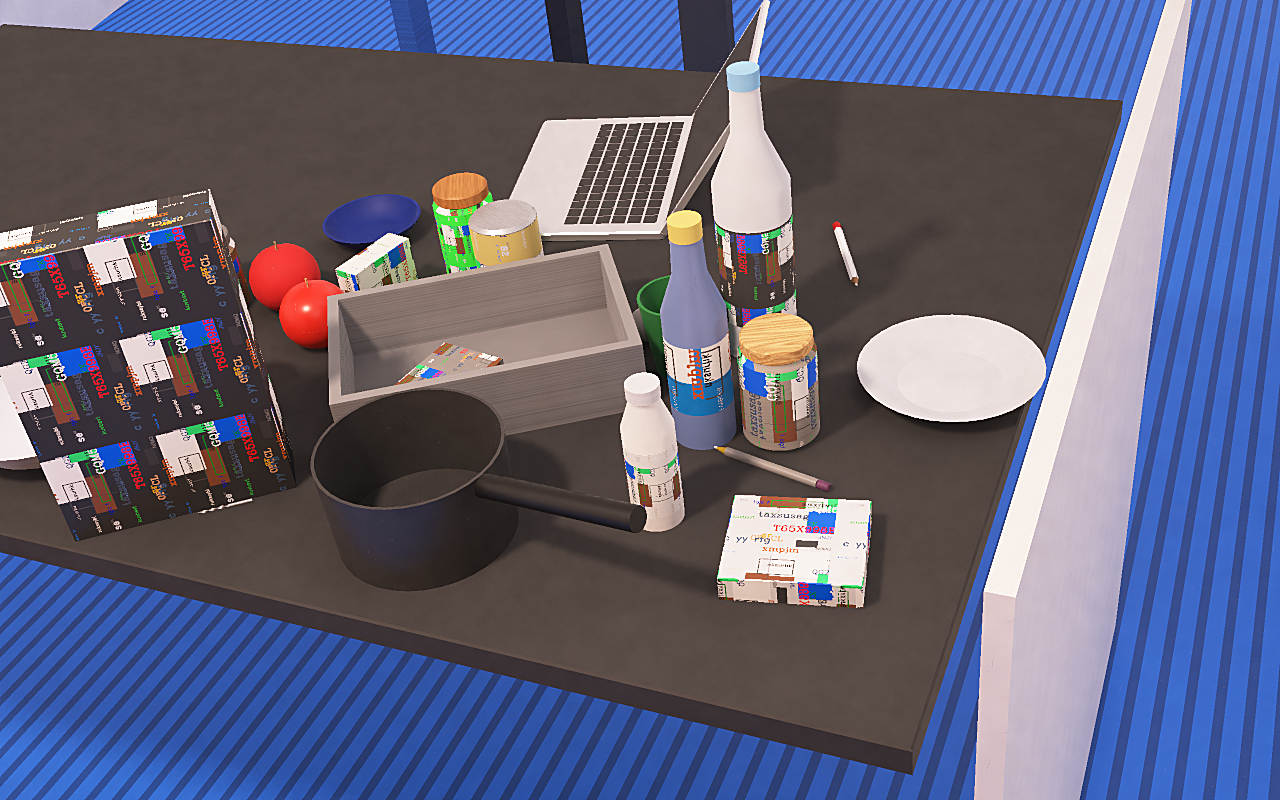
**Question:** How far does the camera sit from the bottle at column 651, row 453? Roughly is fine.
**Answer:** 1.2 meters.

**Question:** How far does the camera sit from the plate at column 951, row 368? Roughly is fine.
**Answer:** 1.4 meters.

**Question:** How far does the camera sit from the laptop at column 628, row 163? Roughly is fine.
**Answer:** 1.8 meters.

